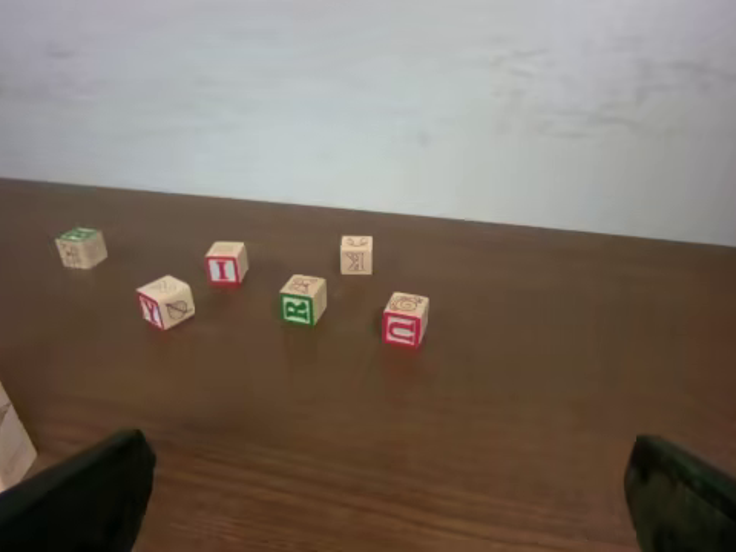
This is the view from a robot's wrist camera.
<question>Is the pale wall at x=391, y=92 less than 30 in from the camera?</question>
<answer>yes</answer>
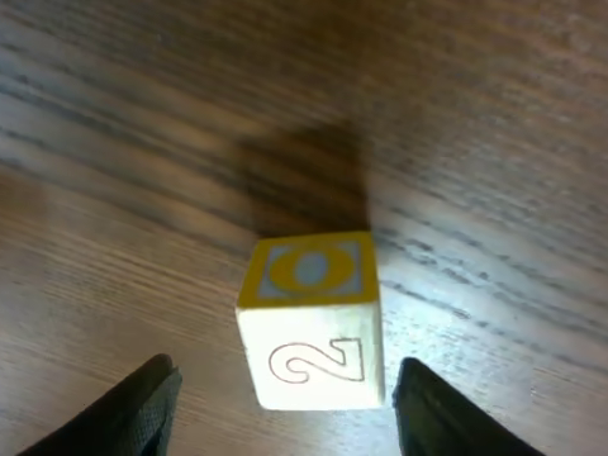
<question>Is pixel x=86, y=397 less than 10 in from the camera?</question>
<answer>yes</answer>
